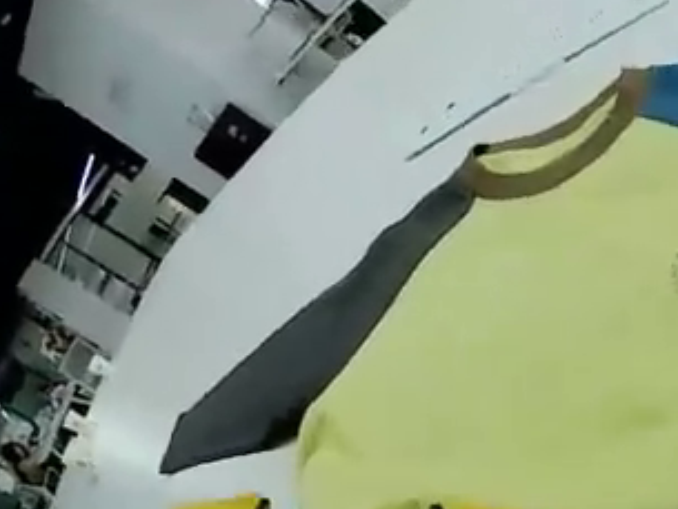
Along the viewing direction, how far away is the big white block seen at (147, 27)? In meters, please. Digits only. 2.415
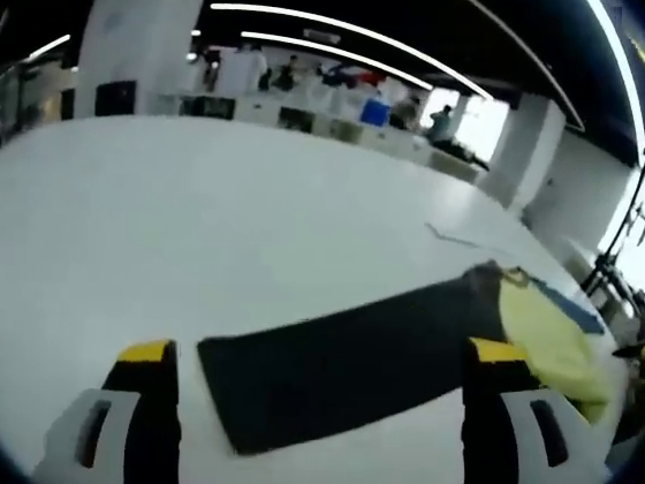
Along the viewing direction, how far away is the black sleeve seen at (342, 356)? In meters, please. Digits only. 0.175
